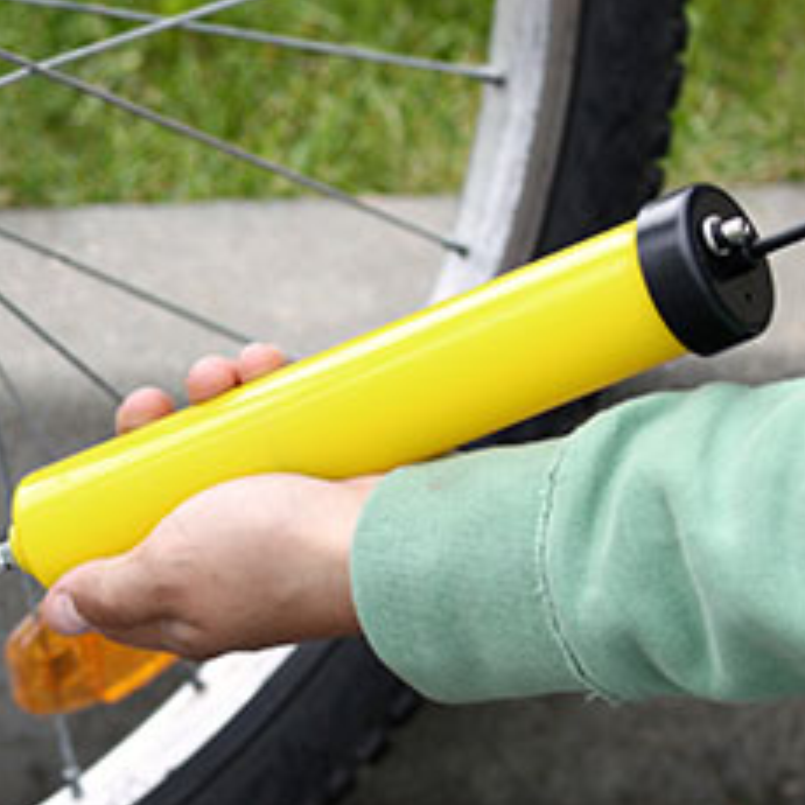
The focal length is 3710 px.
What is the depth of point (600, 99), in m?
1.100
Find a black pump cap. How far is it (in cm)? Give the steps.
Location: (705, 271)
Edge pixels: (673, 194), (733, 344)
Size in pixels = sqrt((733 - 673)^2 + (344 - 194)^2) = 162 px
True size ≈ 3.6 cm
Depth = focal length * true size / size in pixels = 3710 * 3.6 / 162 = 82.4 cm
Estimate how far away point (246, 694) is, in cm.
109.8
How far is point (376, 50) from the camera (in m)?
1.378
